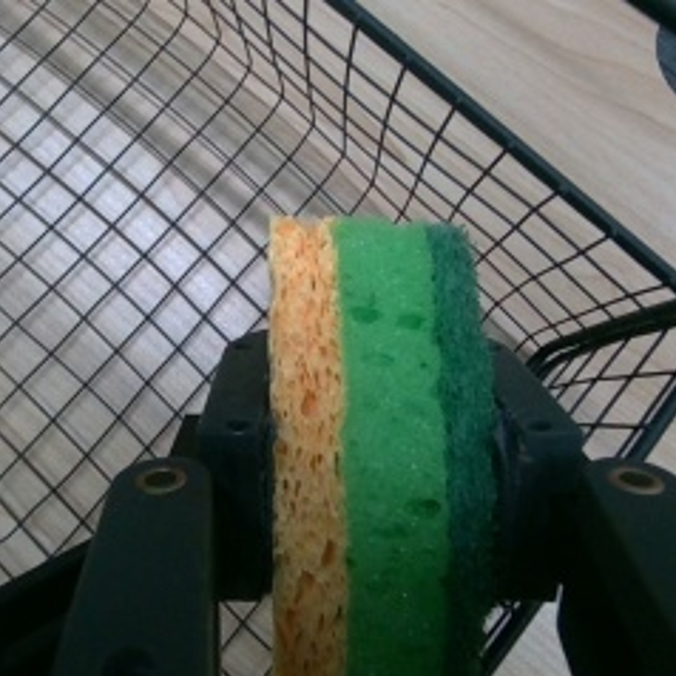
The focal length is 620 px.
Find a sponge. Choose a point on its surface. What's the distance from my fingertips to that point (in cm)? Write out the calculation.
Where the fingertips would meet: pixel (360, 376), depth ~ 11.2 cm
Sponge: pixel (384, 538), depth ~ 7.2 cm
Ahead = object depth - fingertip depth = 7.2 - 11.2 = -4.0 cm
Right of the fingertips ~ 0.0 cm
Down from the fingertips ~ 1.7 cm
Straight-line distance = sqrt(ahead**2 + right**2 + down**2) = sqrt((-4.0)**2 + 0.0**2 + 1.7**2) = 4.3 cm
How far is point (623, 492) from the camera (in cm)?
6.8
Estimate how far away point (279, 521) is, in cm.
7.5
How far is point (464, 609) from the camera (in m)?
0.07
